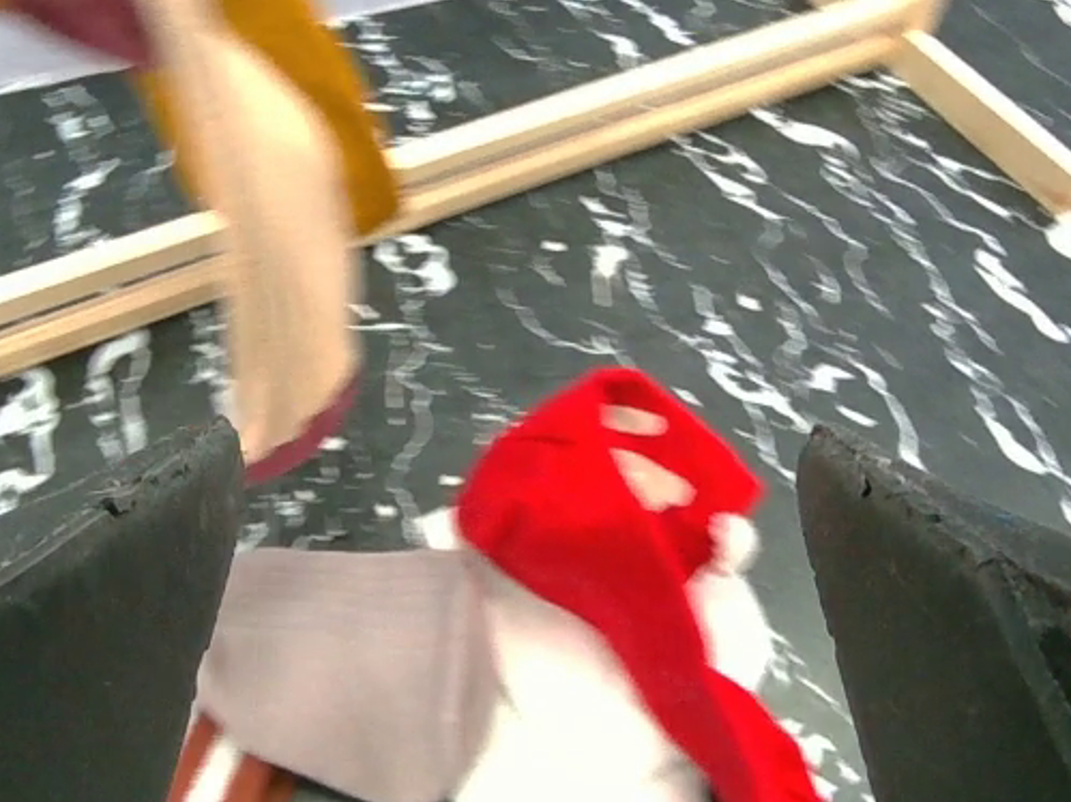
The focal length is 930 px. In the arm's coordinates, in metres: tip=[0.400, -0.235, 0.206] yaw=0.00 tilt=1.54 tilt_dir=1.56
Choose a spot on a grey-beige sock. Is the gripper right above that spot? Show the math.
Grey-beige sock: pixel (344, 680)
Spot straight below the gripper: (494, 740)
Error right in the image ≈ -0.049 m
Error up in the image ≈ 0.016 m
Image right, in the arm's axes = (cos(yaw), sin(yaw)) = (cos(0.00), sin(0.00)) = (1.000, 0.000)
Image up, in the arm's axes = (-sin(yaw), cos(yaw)) = (0.000, 1.000)
Move = error right · image right + error up · image up = -0.049 · (1.000, 0.000) + 0.016 · (0.000, 1.000) = (-0.049, 0.016) m
Goal = tip + move = (0.400, -0.235) + (-0.049, 0.016) = (0.351, -0.219) m
Distance to move = √((-0.049)² + 0.016²) = 0.052 m
Lined up (within 0.02 m)? 0.052 ≥ 0.02, so no
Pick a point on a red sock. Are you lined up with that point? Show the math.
Red sock: pixel (597, 552)
Spot straight below the gripper: (494, 740)
Error right in the image ≈ 0.028 m
Error up in the image ≈ 0.037 m
Image right, in the arm's axes = (cos(yaw), sin(yaw)) = (cos(0.00), sin(0.00)) = (1.000, 0.000)
Image up, in the arm's axes = (-sin(yaw), cos(yaw)) = (0.000, 1.000)
Move = error right · image right + error up · image up = 0.028 · (1.000, 0.000) + 0.037 · (0.000, 1.000) = (0.028, 0.037) m
Goal = tip + move = (0.400, -0.235) + (0.028, 0.037) = (0.428, -0.198) m
Distance to move = √(0.028² + 0.037²) = 0.046 m
Lined up (within 0.02 m)? 0.046 ≥ 0.02, so no
